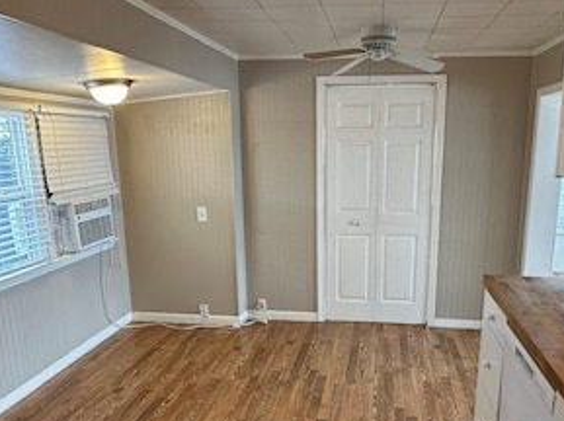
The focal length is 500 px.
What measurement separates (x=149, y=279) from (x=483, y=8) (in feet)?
11.8

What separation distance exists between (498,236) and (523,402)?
2.77 metres

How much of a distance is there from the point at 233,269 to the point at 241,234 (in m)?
0.33

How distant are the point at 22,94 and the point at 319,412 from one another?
2924 millimetres

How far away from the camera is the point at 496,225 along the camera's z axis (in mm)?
4309

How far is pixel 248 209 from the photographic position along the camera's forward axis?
480 cm

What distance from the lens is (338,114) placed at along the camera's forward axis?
4.53 metres

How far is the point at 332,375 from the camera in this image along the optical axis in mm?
3665

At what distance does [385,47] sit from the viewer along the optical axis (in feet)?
10.5

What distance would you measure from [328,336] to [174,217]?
1.79 metres

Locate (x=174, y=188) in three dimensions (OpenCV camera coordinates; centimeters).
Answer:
(-94, -16, 464)

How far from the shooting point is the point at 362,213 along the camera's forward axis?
15.1ft

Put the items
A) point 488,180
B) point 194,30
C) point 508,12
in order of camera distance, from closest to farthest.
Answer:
point 508,12 → point 194,30 → point 488,180

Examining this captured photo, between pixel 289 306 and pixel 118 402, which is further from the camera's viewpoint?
pixel 289 306

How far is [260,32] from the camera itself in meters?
3.62

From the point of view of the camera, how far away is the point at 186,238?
185 inches

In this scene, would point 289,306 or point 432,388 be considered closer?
point 432,388

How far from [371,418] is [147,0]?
2768mm

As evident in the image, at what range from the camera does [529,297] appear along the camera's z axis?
223 centimetres

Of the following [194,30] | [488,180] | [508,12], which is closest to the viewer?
[508,12]

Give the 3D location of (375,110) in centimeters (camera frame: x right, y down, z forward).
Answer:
(86, -86, 447)

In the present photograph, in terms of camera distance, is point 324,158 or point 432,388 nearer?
point 432,388

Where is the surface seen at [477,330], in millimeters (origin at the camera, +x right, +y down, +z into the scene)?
(1830, 1136, 4396)
